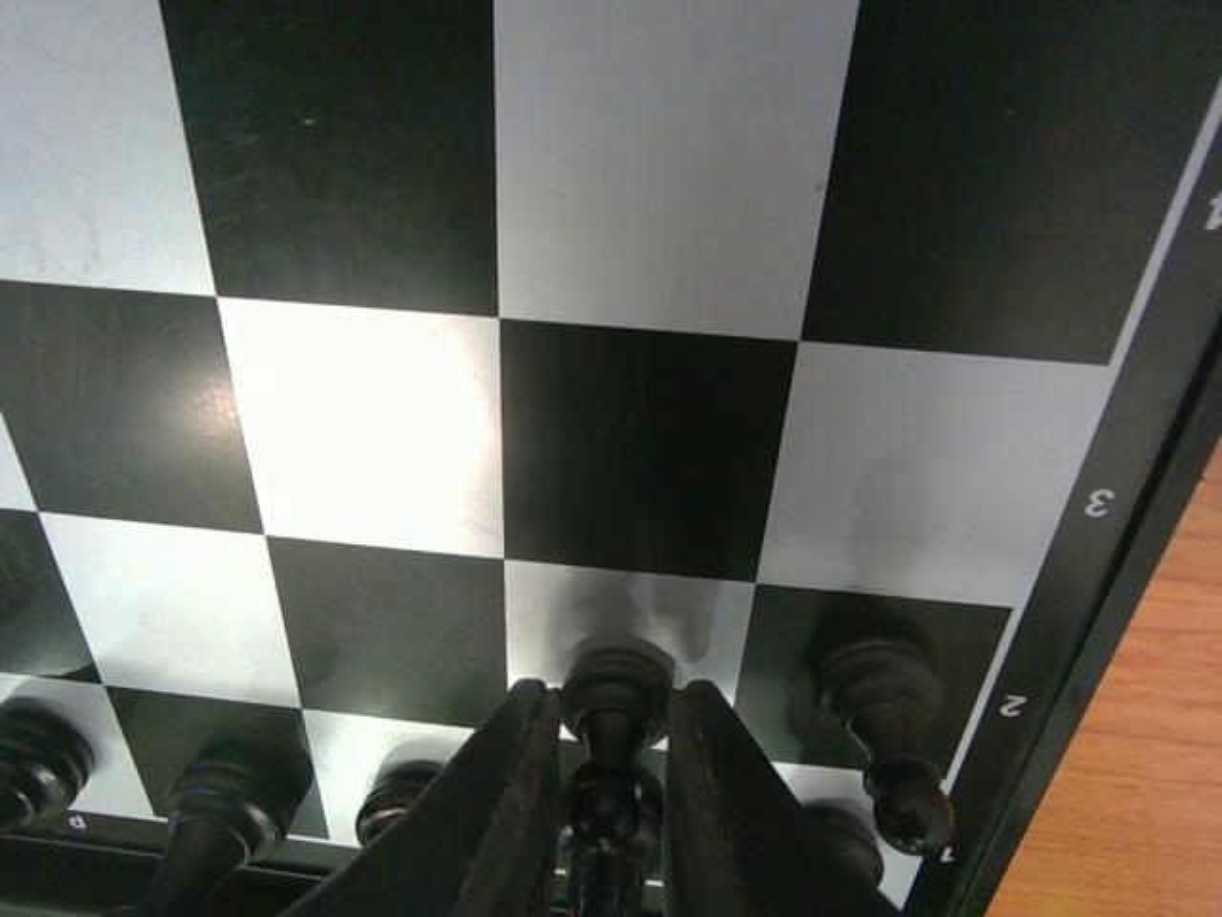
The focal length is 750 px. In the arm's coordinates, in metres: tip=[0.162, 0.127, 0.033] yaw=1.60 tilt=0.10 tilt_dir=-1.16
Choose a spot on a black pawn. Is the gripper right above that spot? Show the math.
Black pawn: pixel (881, 688)
Where the gripper would land: (620, 722)
Gap right in the image ~ 0.031 m
Gap up in the image ~ 0.007 m
Image right, in the arm's axes = (cos(yaw), sin(yaw)) = (cos(1.60), sin(1.60)) = (-0.029, 1.000)
Image up, in the arm's axes = (-sin(yaw), cos(yaw)) = (-1.000, -0.029)
Move = gap right * image right + gap up * image up = 0.031 * (-0.029, 1.000) + 0.007 * (-1.000, -0.029) = (-0.008, 0.031) m
Goal = tip + move = (0.162, 0.127) + (-0.008, 0.031) = (0.154, 0.158) m
Distance to move = sqrt((-0.008)**2 + 0.031**2) = 0.032 m
Lined up (within 0.02 m)? 0.032 >= 0.02, so no
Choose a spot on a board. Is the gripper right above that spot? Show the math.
Board: pixel (464, 342)
Where the gripper would land: (620, 722)
Gap right in the image ~ -0.019 m
Gap up in the image ~ 0.048 m
Image right, in the arm's axes = (cos(yaw), sin(yaw)) = (cos(1.60), sin(1.60)) = (-0.029, 1.000)
Image up, in the arm's axes = (-sin(yaw), cos(yaw)) = (-1.000, -0.029)
Move = gap right * image right + gap up * image up = -0.019 * (-0.029, 1.000) + 0.048 * (-1.000, -0.029) = (-0.047, -0.020) m
Goal = tip + move = (0.162, 0.127) + (-0.047, -0.020) = (0.115, 0.107) m
Distance to move = sqrt((-0.047)**2 + (-0.020)**2) = 0.051 m
Lined up (within 0.02 m)? 0.051 >= 0.02, so no
